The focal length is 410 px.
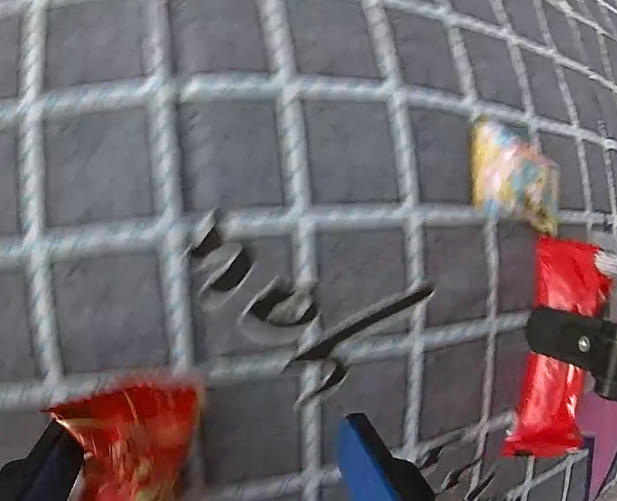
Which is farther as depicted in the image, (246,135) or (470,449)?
(470,449)

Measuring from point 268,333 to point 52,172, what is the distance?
9.0 centimetres

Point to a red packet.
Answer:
(122, 479)

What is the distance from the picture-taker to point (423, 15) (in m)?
0.17

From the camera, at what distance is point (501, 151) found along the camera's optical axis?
173mm

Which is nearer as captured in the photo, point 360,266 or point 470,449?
point 360,266

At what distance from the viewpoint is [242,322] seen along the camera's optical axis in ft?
0.44

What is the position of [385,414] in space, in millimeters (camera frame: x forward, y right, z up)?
(155, 33, -63)

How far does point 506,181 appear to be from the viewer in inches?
6.82

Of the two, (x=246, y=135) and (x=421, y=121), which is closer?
(x=246, y=135)

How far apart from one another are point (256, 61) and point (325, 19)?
0.127 feet

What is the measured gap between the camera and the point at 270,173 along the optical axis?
0.14 m

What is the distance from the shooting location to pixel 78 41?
0.12m

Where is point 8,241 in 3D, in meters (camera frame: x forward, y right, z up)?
(0.107, -0.094, 0.006)

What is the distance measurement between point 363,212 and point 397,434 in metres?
0.09

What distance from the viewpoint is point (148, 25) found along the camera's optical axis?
0.13 metres

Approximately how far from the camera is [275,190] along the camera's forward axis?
0.460ft

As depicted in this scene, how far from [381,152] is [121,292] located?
4.23 inches
